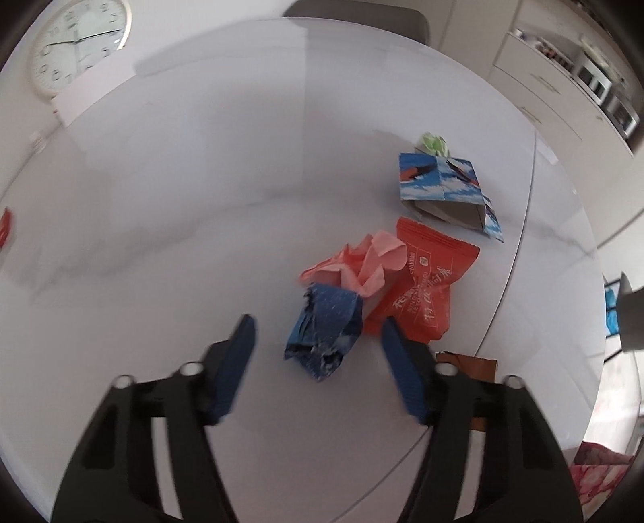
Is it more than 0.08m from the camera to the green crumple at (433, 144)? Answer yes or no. Yes.
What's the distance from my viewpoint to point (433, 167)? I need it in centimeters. 16.2cm.
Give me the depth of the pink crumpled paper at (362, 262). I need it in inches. 5.3in.
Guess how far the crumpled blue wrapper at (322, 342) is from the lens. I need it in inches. 4.2in.
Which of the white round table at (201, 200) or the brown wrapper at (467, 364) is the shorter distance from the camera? The brown wrapper.
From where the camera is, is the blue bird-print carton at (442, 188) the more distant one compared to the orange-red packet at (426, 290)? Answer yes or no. Yes.
